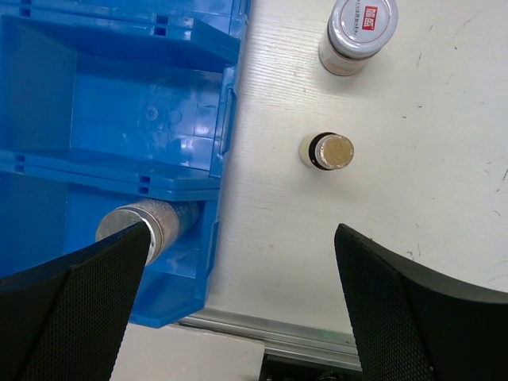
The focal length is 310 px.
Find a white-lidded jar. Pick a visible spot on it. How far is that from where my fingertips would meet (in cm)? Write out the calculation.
Where the fingertips would meet: at (240, 230), depth ≈ 14.9 cm
White-lidded jar: at (362, 25), depth ≈ 28.6 cm
Forward = object depth - fingertip depth = 28.6 - 14.9 = 13.7 cm
Right of the fingertips ≈ 10.7 cm
Down from the fingertips ≈ -17.4 cm
Straight-line distance = √(forward² + right² + down²) = √(13.7² + 10.7² + (-17.4)²) = 24.6 cm
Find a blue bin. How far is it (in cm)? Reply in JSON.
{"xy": [119, 89], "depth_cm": 40.7}
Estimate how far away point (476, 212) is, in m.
0.392
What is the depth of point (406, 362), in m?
0.080
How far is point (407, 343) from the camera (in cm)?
7.9
